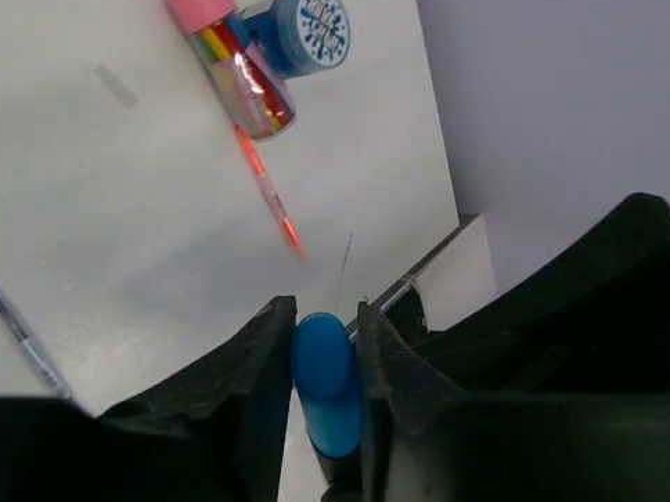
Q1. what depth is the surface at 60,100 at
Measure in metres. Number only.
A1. 0.341

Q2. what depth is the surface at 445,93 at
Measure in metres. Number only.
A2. 0.716

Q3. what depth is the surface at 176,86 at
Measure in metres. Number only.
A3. 0.403

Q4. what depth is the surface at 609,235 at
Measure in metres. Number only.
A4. 0.156

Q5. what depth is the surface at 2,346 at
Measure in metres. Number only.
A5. 0.323

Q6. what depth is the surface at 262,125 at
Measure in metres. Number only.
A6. 0.421

